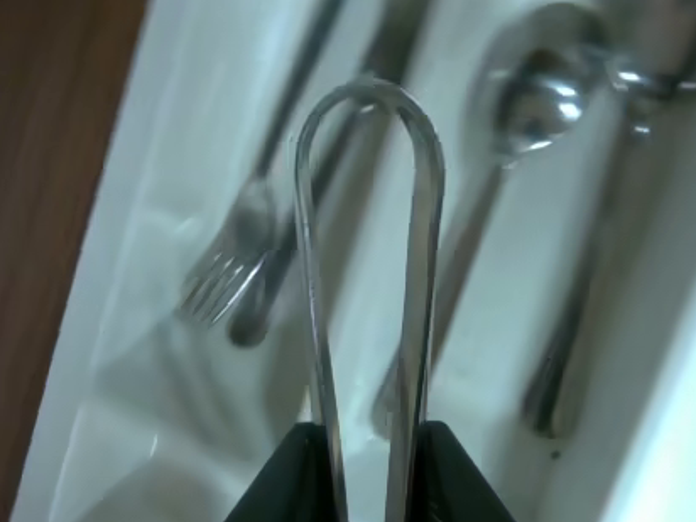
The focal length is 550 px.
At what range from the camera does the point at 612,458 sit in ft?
0.657

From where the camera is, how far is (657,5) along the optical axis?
195 millimetres

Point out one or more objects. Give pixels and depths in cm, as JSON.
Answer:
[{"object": "fork", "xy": [230, 282], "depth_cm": 26.3}, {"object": "metal handle", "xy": [421, 257], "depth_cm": 22.8}]

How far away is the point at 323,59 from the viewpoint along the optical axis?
246 millimetres

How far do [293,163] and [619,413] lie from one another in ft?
0.558

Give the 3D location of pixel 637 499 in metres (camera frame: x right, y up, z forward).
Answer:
(0.107, -0.088, 0.197)

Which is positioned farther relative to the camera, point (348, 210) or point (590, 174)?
point (348, 210)

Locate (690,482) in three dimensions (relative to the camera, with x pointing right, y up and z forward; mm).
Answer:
(124, -80, 191)

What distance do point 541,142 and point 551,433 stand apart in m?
0.113

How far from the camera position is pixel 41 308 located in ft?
1.021

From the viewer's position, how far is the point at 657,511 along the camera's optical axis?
19.4 centimetres

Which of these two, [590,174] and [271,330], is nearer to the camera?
[590,174]

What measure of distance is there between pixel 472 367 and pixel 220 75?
16.3cm

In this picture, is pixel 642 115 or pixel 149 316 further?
pixel 149 316

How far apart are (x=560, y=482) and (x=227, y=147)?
7.91 inches

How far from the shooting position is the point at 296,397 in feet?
0.817

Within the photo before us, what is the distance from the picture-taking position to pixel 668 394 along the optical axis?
193 mm

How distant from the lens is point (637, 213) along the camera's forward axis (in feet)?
0.648
